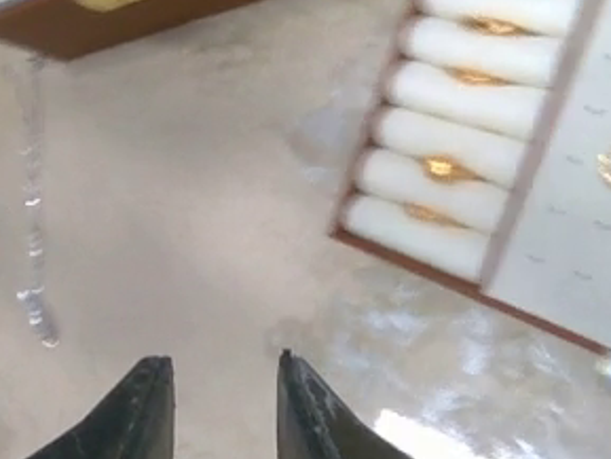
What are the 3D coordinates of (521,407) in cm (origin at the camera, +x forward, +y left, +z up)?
(26.1, -6.6, -5.5)

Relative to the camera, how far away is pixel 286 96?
34.5 cm

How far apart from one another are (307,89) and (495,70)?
0.097 metres

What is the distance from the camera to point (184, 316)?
1.202 feet

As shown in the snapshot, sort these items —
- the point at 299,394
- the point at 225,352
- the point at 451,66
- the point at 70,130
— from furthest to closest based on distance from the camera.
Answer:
the point at 70,130, the point at 225,352, the point at 451,66, the point at 299,394

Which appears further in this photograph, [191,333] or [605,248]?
[191,333]

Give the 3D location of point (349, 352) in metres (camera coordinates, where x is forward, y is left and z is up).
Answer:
(0.306, -0.016, -0.045)

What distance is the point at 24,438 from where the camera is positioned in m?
0.436

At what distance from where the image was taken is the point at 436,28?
0.276 metres

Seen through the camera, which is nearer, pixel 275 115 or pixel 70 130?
pixel 275 115

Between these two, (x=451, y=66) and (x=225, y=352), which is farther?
(x=225, y=352)

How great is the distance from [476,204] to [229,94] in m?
0.149

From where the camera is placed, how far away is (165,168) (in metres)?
0.388

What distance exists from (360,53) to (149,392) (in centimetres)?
22.9

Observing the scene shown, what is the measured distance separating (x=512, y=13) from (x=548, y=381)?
11.1cm

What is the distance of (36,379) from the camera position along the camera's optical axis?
43.5 centimetres

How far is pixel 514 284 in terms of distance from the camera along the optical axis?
0.243m

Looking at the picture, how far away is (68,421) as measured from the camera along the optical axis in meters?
0.411

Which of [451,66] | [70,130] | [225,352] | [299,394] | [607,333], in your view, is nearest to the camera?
[299,394]

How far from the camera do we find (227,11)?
0.376 m

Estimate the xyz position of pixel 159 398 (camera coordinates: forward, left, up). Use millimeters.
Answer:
(119, 21, -25)

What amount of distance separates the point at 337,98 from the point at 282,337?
9.5 cm

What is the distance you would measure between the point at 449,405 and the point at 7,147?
328 millimetres
